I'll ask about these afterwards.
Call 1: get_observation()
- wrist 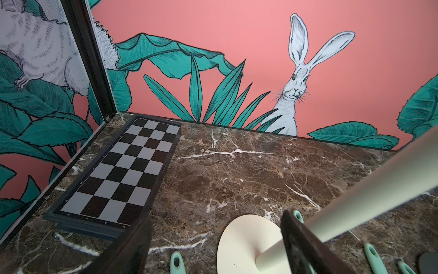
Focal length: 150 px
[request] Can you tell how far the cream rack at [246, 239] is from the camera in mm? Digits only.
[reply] 259
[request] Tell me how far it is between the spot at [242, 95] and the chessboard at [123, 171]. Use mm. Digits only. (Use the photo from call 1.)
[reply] 347
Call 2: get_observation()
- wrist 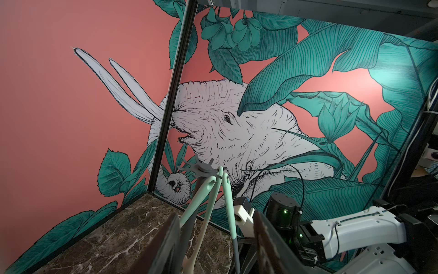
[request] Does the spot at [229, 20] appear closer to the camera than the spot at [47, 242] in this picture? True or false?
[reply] false
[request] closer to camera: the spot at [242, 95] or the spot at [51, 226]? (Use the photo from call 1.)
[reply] spot at [51, 226]
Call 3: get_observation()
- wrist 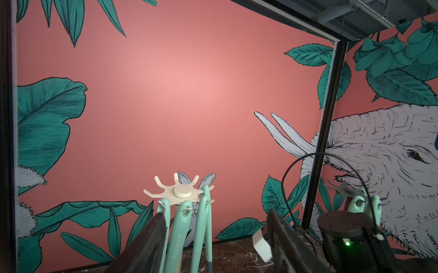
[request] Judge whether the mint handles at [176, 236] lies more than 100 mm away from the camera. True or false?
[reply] true
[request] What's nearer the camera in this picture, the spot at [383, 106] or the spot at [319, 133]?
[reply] spot at [383, 106]
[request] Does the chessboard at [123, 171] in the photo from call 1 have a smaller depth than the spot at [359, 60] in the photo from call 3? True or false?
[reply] true
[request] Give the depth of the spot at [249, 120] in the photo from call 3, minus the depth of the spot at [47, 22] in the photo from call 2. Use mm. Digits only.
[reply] 361
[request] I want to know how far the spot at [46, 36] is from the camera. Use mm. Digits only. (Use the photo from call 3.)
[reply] 408
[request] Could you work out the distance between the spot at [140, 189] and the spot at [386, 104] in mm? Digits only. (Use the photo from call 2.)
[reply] 1163
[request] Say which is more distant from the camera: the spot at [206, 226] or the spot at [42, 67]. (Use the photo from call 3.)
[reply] spot at [42, 67]
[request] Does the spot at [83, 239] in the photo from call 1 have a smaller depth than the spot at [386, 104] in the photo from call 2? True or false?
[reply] true
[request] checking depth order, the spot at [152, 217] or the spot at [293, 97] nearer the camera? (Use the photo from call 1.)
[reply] spot at [152, 217]
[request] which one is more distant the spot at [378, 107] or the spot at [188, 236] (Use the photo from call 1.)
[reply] spot at [378, 107]
